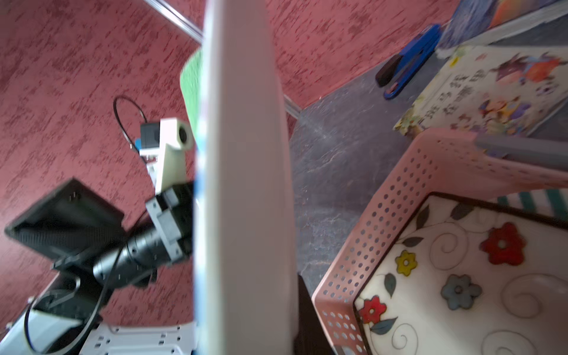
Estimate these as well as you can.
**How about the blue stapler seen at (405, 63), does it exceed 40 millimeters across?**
yes

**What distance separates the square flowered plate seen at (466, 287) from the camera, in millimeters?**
about 195 millimeters

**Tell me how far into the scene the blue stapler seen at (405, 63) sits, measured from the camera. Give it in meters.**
about 0.429 meters

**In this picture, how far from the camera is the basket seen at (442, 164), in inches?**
about 11.7 inches

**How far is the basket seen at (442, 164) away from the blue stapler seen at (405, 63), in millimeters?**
about 249 millimeters

